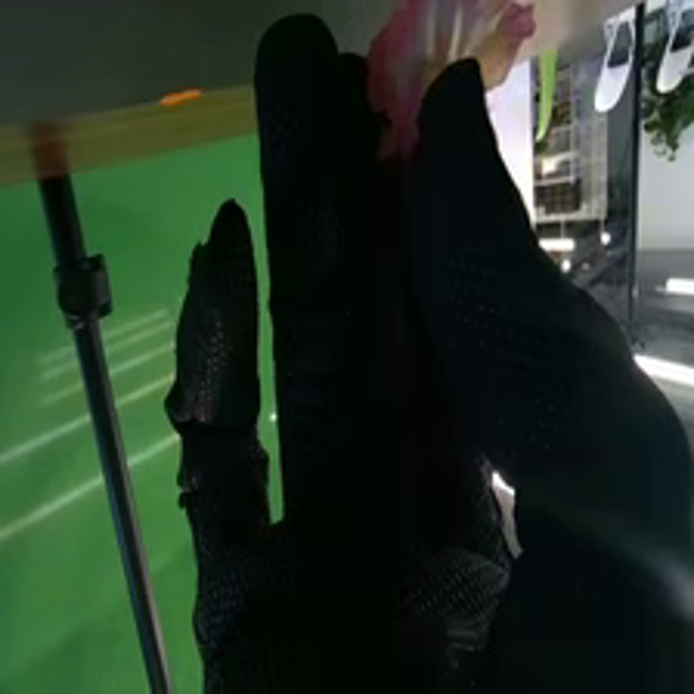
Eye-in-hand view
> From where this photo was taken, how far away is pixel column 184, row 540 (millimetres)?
1107 millimetres.
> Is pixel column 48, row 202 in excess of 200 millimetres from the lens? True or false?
True.
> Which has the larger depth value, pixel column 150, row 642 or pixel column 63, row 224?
Pixel column 150, row 642.
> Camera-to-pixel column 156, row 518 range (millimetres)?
1056 millimetres.
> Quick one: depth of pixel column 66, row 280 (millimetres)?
297 millimetres.
